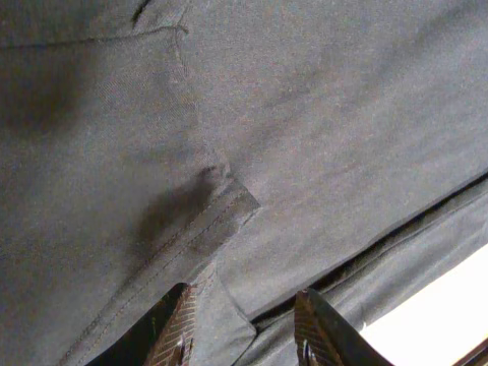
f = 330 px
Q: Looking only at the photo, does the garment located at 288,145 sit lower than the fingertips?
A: no
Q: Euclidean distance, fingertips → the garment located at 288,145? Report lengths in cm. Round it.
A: 9 centimeters
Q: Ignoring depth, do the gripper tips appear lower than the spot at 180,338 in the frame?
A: no
